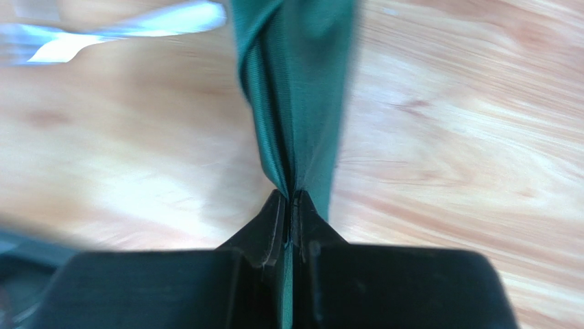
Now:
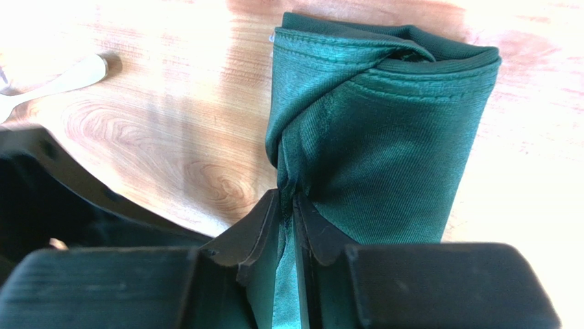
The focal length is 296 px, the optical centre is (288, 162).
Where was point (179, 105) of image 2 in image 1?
hidden
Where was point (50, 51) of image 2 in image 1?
out of view
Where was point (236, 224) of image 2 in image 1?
on the gripper
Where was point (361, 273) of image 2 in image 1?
on the gripper
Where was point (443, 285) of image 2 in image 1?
on the gripper
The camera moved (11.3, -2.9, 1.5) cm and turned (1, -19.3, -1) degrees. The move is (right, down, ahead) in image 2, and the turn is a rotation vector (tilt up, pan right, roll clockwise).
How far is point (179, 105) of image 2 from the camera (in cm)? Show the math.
In image 1: hidden, so can't triangulate
Depth ≈ 16.4 cm
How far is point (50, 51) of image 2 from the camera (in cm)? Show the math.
In image 1: out of view, so can't triangulate
Depth ≈ 18.5 cm
